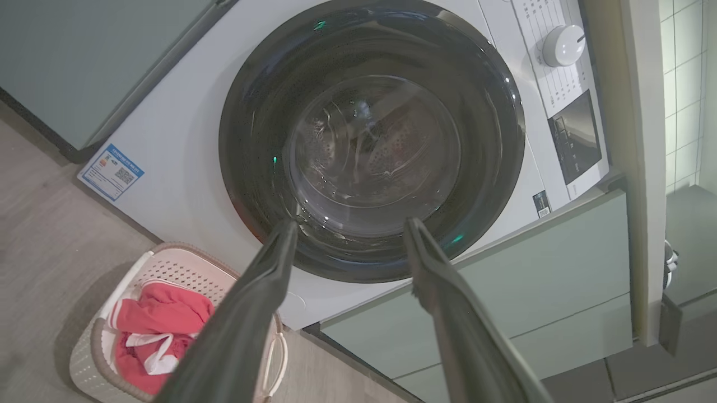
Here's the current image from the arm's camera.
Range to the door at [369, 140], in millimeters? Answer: 484 mm
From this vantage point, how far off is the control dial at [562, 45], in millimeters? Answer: 387 mm
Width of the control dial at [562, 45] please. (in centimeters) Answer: 6.6 cm
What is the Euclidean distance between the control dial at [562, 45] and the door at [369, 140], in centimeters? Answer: 31.6 cm
